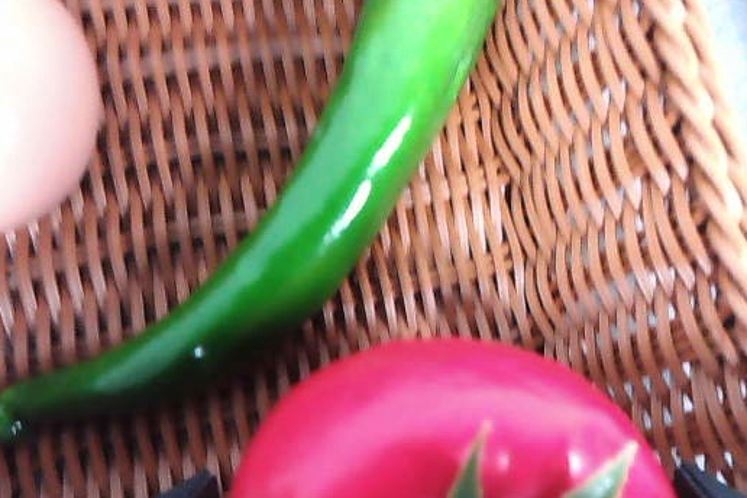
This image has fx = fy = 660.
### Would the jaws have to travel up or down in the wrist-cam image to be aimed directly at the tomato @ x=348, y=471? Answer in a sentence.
It has to go up to point at the tomato @ x=348, y=471.

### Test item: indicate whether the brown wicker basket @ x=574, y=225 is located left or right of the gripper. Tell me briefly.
The brown wicker basket @ x=574, y=225? right.

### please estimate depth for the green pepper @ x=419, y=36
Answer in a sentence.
I'd estimate 14.9 cm.

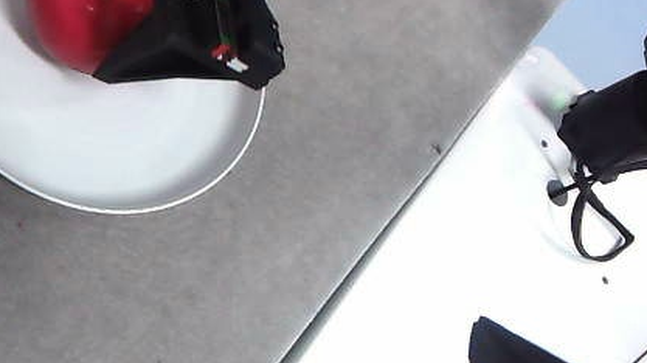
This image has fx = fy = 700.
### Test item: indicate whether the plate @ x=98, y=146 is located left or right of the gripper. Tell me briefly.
The plate @ x=98, y=146? left.

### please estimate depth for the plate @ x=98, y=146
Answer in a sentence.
I'd estimate 37.4 cm.

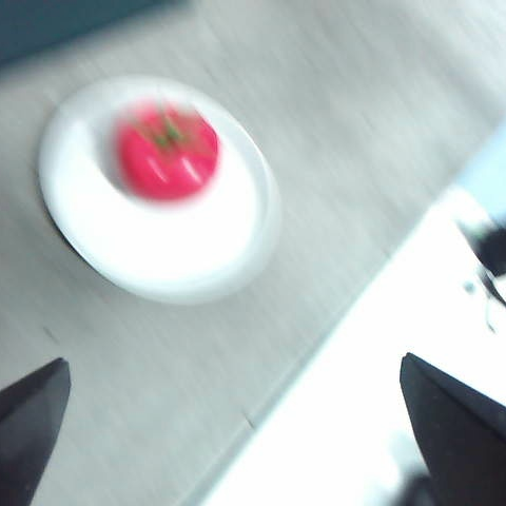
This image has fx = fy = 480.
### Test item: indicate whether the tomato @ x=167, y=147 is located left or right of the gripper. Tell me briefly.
The tomato @ x=167, y=147? left.

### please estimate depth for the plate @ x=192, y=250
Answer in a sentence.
I'd estimate 39.0 cm.

